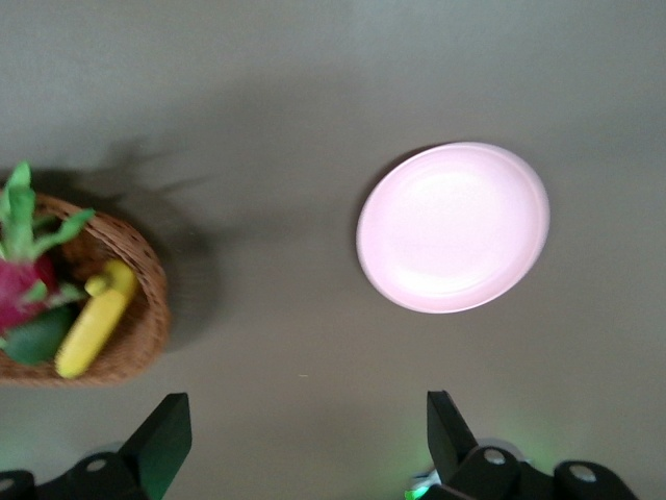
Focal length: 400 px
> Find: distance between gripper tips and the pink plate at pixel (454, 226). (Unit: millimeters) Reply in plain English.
The distance from the fingertips to the pink plate at pixel (454, 226) is 325 millimeters.
